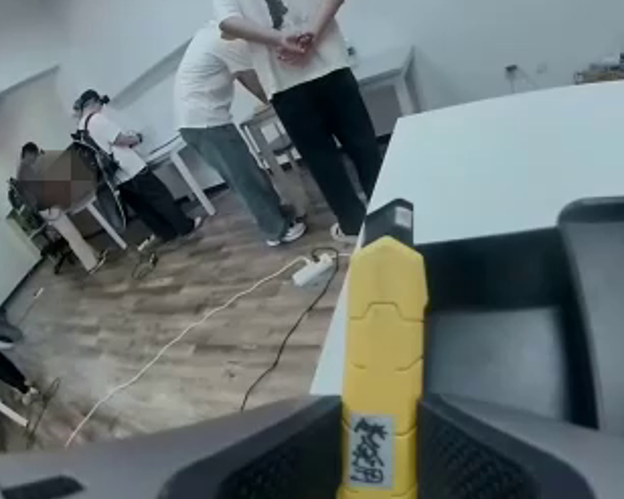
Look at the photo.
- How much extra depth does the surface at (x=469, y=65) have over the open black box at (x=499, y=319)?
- 168 cm
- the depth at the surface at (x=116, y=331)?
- 207 cm
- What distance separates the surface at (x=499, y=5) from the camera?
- 149 cm
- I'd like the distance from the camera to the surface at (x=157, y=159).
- 252 cm
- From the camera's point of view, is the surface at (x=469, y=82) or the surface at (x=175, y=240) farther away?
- the surface at (x=175, y=240)
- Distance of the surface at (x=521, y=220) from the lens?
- 27 cm
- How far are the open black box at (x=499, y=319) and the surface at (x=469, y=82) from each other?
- 246 cm
